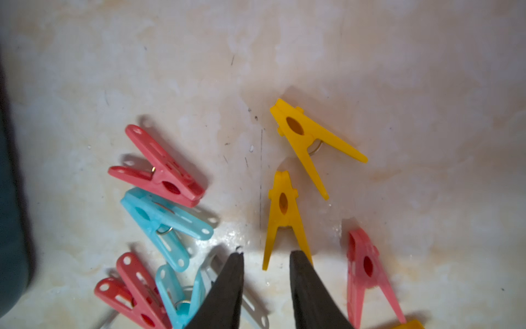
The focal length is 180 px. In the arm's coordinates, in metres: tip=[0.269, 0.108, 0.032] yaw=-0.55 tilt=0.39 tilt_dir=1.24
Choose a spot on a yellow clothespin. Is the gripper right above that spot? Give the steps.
Yellow clothespin: at (283, 217)
Going straight down, the gripper lands at: (274, 248)
Gap right in the image ≈ 0.006 m
Gap up in the image ≈ 0.021 m
Image right, in the arm's axes = (cos(yaw), sin(yaw)) = (cos(-0.55), sin(-0.55)) = (0.853, -0.523)
Image up, in the arm's axes = (-sin(yaw), cos(yaw)) = (0.523, 0.853)
Move = gap right · image right + gap up · image up = 0.006 · (0.853, -0.523) + 0.021 · (0.523, 0.853) = (0.016, 0.015) m
Goal = tip + move = (0.269, 0.108) + (0.016, 0.015) = (0.285, 0.123) m
Length of the move = √(0.016² + 0.015²) = 0.022 m
Lined up (within 0.02 m)? 0.022 ≥ 0.02, so no
